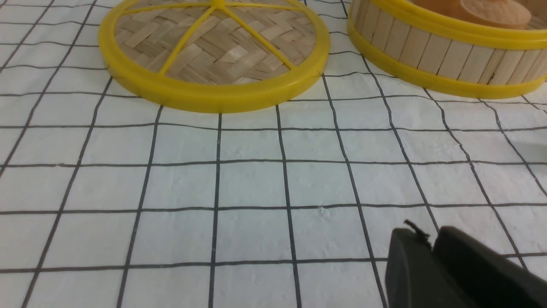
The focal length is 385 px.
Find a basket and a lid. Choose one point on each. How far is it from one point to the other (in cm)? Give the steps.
Basket: pixel (449, 56), depth ≈ 34.0 cm
Lid: pixel (213, 56), depth ≈ 32.6 cm
Difference in the image plane ≈ 20.5 cm
Depth difference = 34.0 - 32.6 = 1.4 cm
Total distance = √(difference in the image plane² + depth difference²) = √(20.5² + 1.4²) = 20.5 cm
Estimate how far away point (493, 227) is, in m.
0.259
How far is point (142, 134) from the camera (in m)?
0.290
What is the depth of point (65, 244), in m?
0.223
